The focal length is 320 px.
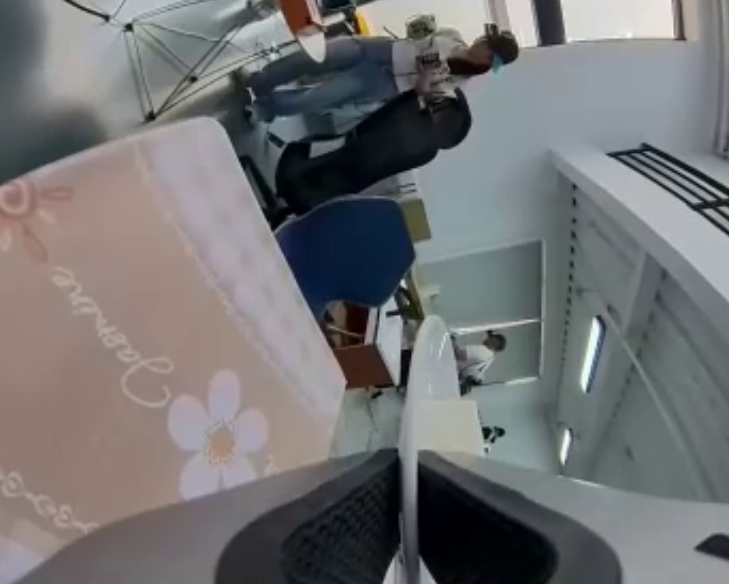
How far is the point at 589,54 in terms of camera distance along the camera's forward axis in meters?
2.45

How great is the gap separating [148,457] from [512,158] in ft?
12.88

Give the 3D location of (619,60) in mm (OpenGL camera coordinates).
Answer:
(2663, 2539, -2386)

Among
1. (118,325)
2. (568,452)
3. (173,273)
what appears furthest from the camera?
(568,452)

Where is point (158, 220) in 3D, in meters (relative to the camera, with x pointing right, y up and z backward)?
(-0.238, 0.082, -0.341)

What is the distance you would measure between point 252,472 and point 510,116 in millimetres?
3805

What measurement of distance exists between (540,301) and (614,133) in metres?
2.55

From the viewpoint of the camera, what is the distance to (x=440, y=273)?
4.37m

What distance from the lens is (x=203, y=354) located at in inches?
14.82

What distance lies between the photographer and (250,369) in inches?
17.87

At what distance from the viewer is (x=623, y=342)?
2.26 meters

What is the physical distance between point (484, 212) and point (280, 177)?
3.08 meters

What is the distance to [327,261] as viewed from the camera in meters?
1.17

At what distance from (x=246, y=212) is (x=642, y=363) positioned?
3.31 meters

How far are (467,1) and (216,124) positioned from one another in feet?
12.29

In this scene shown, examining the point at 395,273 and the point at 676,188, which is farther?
the point at 676,188

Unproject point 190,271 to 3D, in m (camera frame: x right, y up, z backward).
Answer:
(-0.215, 0.025, -0.380)

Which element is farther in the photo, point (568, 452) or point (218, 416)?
point (568, 452)

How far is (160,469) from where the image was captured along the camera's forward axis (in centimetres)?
27.5

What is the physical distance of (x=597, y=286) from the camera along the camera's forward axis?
3067mm

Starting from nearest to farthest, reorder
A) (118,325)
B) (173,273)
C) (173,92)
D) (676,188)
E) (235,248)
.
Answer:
1. (118,325)
2. (173,273)
3. (235,248)
4. (173,92)
5. (676,188)

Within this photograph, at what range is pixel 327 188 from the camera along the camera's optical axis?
1242 mm

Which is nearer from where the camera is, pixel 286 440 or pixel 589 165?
pixel 286 440
